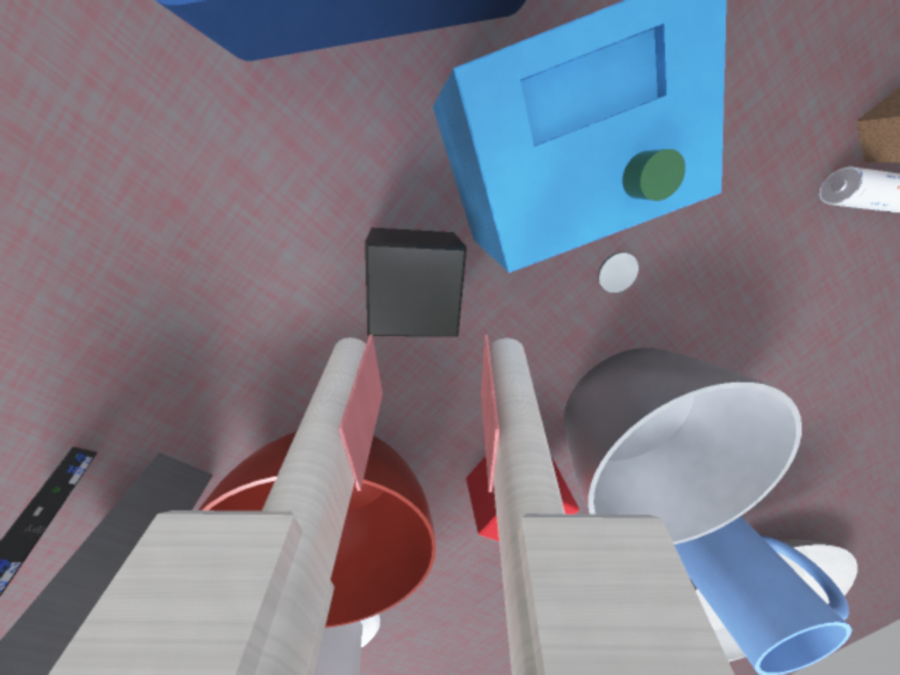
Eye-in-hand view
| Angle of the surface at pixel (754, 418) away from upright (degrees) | 11 deg |
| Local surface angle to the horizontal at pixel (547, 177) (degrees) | 0 deg |
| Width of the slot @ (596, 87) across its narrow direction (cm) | 1.7 cm |
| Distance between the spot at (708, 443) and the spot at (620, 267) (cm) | 13.9 cm |
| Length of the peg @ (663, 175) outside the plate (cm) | 0.9 cm |
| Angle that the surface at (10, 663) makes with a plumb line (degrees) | 0 deg |
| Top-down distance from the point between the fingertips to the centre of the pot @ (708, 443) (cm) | 17.4 cm |
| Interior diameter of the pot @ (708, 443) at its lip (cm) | 11.2 cm |
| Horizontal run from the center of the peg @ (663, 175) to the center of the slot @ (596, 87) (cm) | 3.1 cm |
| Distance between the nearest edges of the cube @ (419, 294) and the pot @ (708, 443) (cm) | 9.1 cm |
